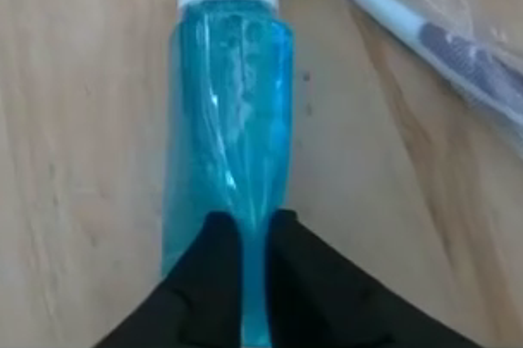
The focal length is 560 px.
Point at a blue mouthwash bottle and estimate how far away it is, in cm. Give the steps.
Pixel: (233, 104)
Endpoints: (167, 127), (289, 132)
Size in the image = √((289 - 167)² + (132 - 127)²) = 122 px
True size ≈ 2.5 cm
Distance from the camera = focal length · true size / size in the image = 560 · 2.5 / 122 = 11.5 cm
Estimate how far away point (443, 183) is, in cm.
11.5
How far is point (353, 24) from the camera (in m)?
0.12
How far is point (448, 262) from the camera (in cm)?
11.3
